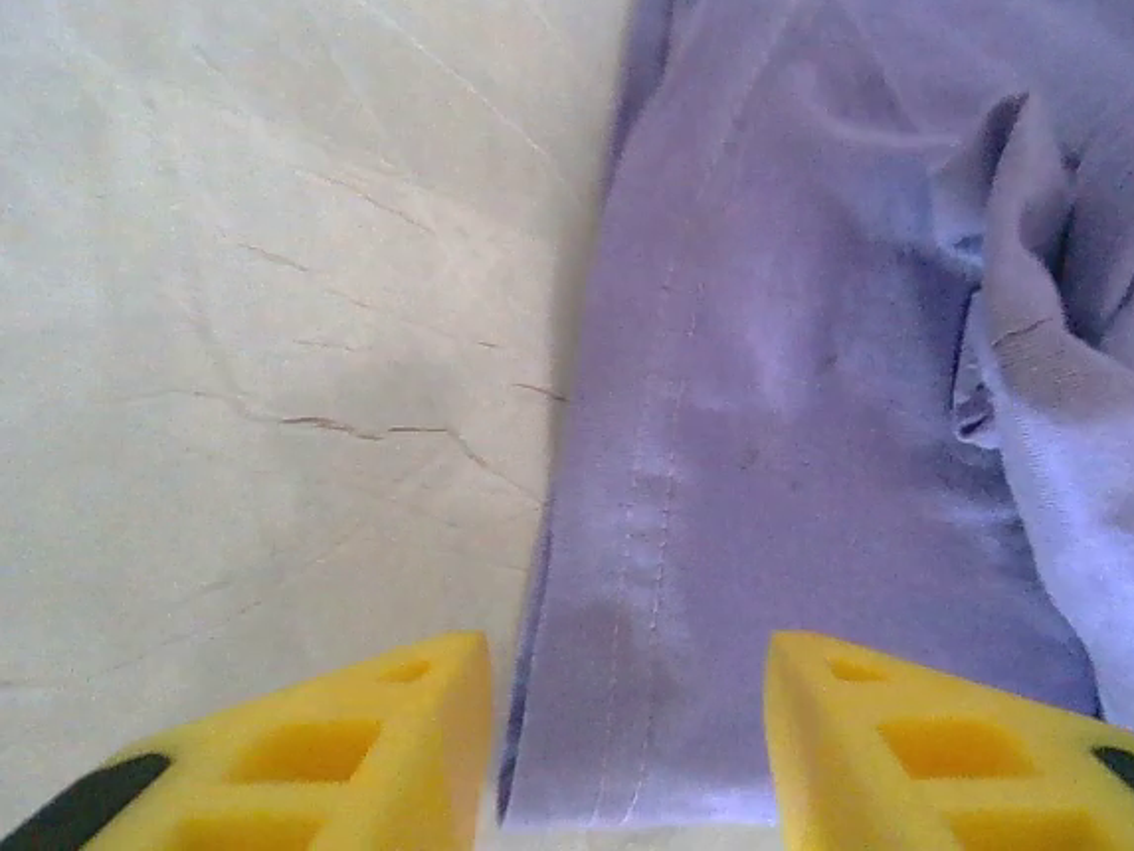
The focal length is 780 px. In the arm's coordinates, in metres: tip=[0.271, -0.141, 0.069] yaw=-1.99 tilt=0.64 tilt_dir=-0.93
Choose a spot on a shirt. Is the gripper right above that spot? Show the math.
Shirt: pixel (792, 377)
Going straight down, the gripper lands at: (531, 598)
Gap right in the picture ≈ 0.051 m
Gap up in the picture ≈ 0.041 m
Picture right, in the arm's axes = (cos(yaw), sin(yaw)) = (cos(-1.99), sin(-1.99)) = (-0.407, -0.913)
Picture up, in the arm's axes = (-sin(yaw), cos(yaw)) = (0.913, -0.407)
Move = gap right * picture right + gap up * picture up = 0.051 * (-0.407, -0.913) + 0.041 * (0.913, -0.407) = (0.017, -0.063) m
Target = tip + move = (0.271, -0.141) + (0.017, -0.063) = (0.288, -0.204) m
Length of the move = sqrt(0.017^2 + (-0.063)^2) = 0.065 m
Lined up (within 0.02 m)? 0.065 >= 0.02, so no
